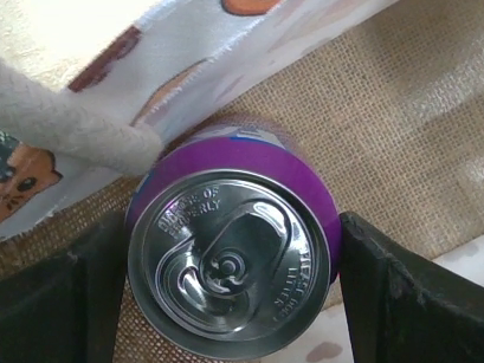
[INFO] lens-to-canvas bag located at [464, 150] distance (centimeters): 22.0
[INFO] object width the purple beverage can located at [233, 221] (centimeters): 5.8
